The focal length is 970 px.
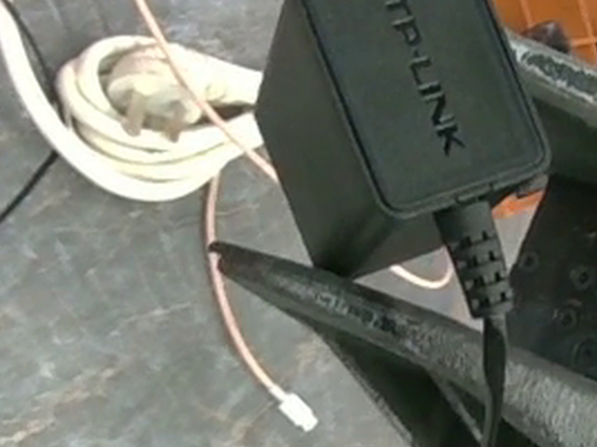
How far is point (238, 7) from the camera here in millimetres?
481

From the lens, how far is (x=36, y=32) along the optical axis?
1.312 ft

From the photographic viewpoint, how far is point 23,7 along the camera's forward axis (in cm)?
39.8

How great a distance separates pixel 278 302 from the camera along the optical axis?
0.16 meters

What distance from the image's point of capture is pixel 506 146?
126 millimetres

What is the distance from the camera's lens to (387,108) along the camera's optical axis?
0.13m

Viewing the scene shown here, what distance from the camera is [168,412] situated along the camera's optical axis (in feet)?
1.30

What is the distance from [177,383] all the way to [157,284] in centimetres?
4.0

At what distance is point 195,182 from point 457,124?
0.967ft

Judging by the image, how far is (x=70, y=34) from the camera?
410 millimetres

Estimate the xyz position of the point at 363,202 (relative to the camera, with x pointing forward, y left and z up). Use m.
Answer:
(0.130, -0.009, 0.003)

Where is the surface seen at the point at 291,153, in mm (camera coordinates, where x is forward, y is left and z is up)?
(153, 0, 10)

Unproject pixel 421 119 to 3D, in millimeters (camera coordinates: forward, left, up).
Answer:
(127, -16, 13)

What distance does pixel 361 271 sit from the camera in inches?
6.01
